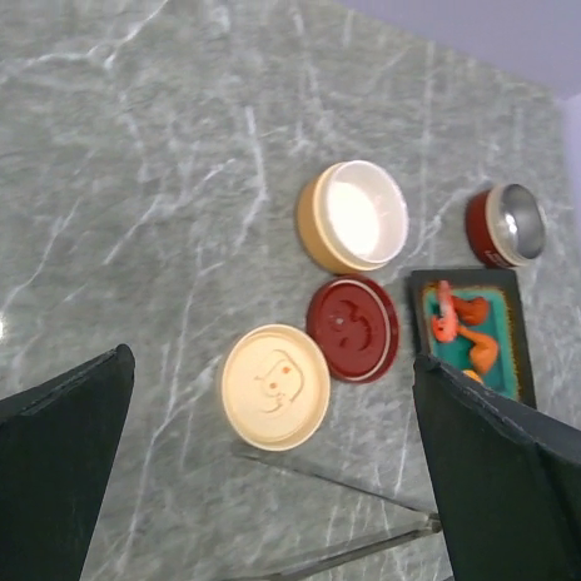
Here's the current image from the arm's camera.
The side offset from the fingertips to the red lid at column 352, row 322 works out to 7 cm right.
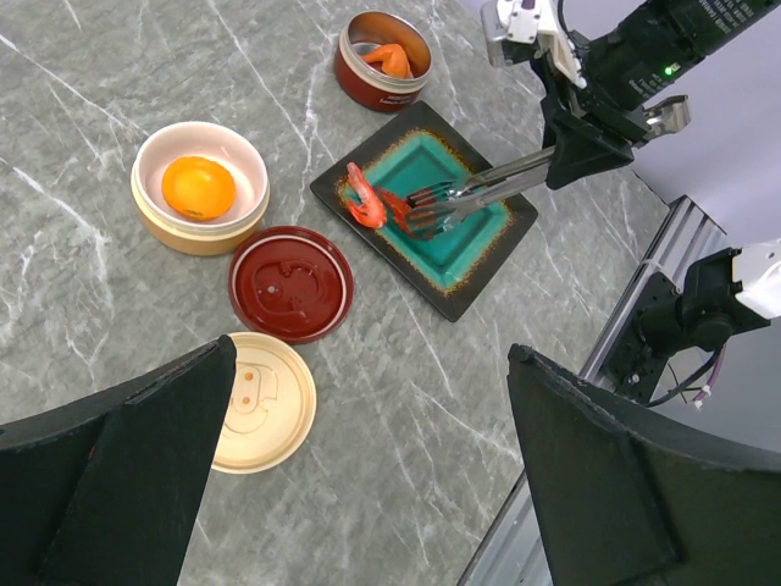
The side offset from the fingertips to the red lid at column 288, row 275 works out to 9 cm left.
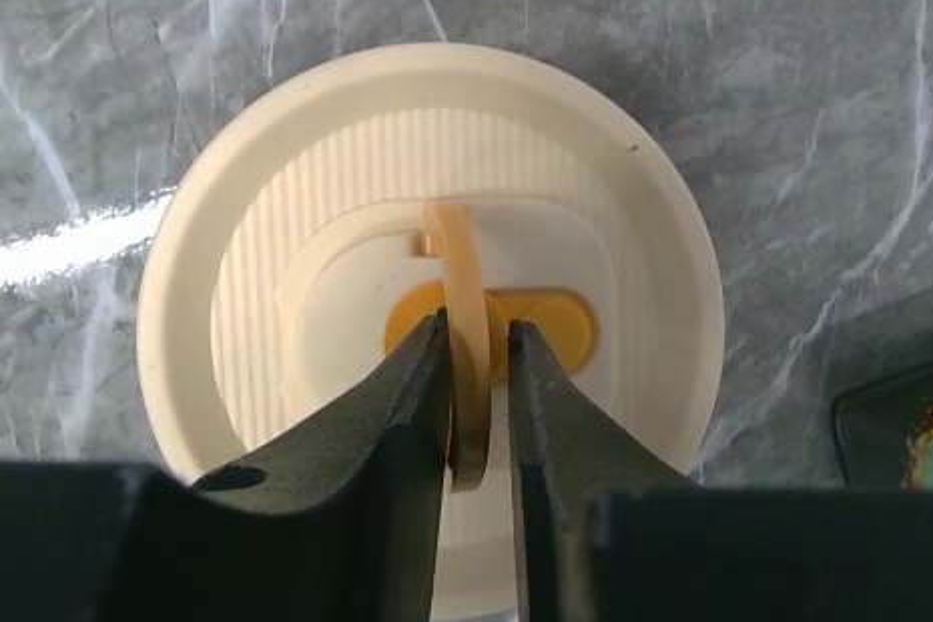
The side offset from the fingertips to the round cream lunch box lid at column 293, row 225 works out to 4 cm left.
